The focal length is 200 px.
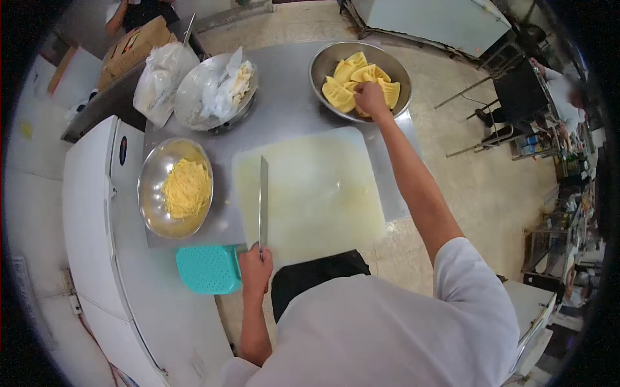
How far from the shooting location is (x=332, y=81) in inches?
21.66

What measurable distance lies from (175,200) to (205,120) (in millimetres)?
269

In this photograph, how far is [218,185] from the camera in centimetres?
55.8

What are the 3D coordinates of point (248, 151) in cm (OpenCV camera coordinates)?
(-17.9, -12.1, 55.4)

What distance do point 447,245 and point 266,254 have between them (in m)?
0.357

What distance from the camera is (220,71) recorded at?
53.4 cm

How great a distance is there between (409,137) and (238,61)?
651 mm

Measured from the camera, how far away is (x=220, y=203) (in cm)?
56.3

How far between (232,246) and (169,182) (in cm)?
43.2

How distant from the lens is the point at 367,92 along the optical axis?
40.9cm

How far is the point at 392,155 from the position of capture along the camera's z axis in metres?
0.384

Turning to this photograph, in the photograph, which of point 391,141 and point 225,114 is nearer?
point 391,141

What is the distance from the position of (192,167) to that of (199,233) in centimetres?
22.2

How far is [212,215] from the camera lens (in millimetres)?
571

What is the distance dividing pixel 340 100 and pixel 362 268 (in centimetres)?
54.9

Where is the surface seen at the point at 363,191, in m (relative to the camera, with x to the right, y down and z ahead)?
(0.147, -0.005, 0.531)

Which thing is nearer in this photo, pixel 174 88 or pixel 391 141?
pixel 391 141

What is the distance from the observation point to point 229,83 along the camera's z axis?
1.735ft

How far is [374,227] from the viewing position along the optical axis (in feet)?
1.774

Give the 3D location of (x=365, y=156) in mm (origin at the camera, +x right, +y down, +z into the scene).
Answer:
(155, -104, 536)
